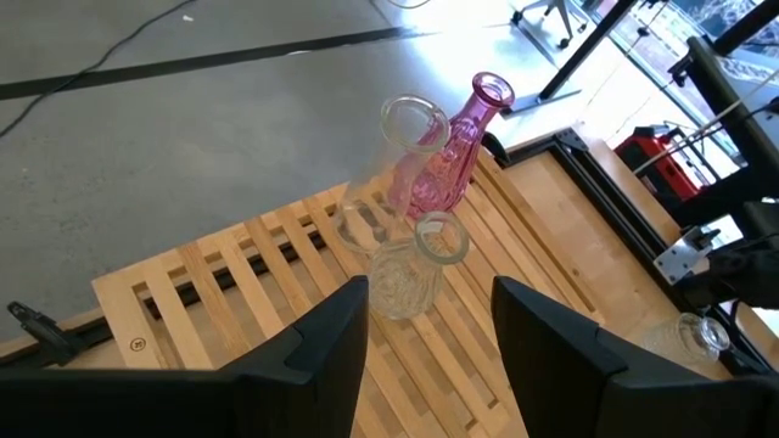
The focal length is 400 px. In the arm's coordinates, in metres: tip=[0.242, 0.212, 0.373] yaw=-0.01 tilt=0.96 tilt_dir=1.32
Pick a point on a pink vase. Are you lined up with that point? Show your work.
Pink vase: pixel (444, 177)
Where the gripper would land if lowered vertically: (310, 403)
Error right in the picture: about 0.091 m
Error up in the picture: about 0.187 m
Picture right, in the arm's axes = (cos(yaw), sin(yaw)) = (cos(-0.01), sin(-0.01)) = (1.000, -0.010)
Picture up, in the arm's axes = (-sin(yaw), cos(yaw)) = (0.010, 1.000)
Move = error right * picture right + error up * picture up = 0.091 * (1.000, -0.010) + 0.187 * (0.010, 1.000) = (0.093, 0.186) m
Target = tip + move = (0.242, 0.212) + (0.093, 0.186) = (0.335, 0.398) m
Distance to move = sqrt(0.093^2 + 0.186^2) = 0.208 m
Lined up (within 0.02 m)? 0.208 >= 0.02, so no
